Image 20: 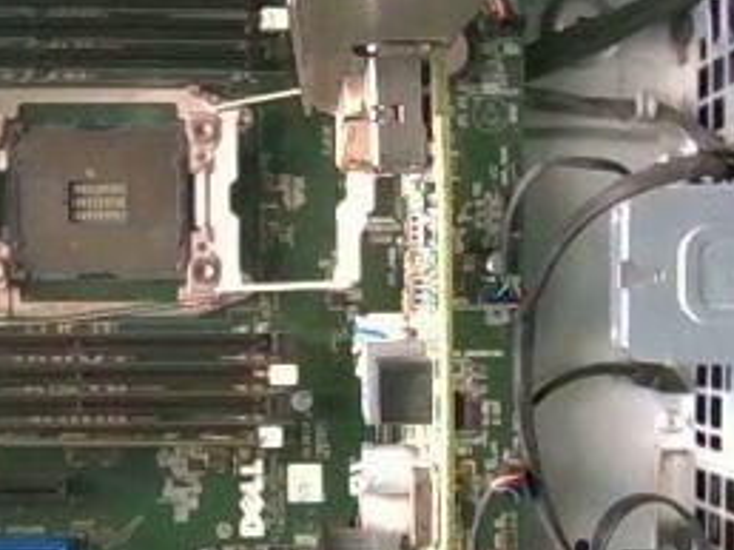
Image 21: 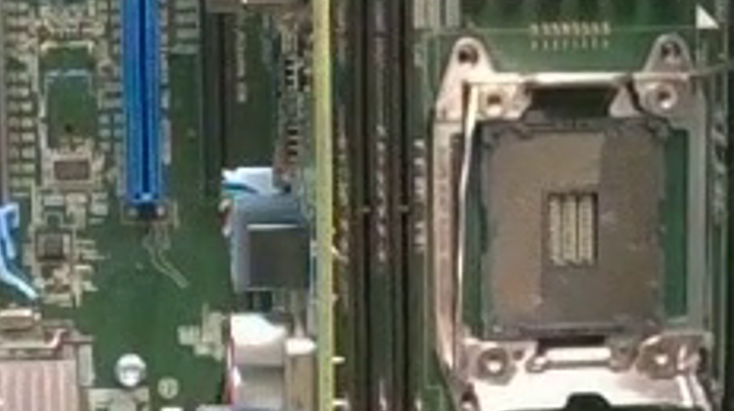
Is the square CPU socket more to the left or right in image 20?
Left.
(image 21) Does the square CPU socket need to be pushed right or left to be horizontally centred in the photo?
Left.
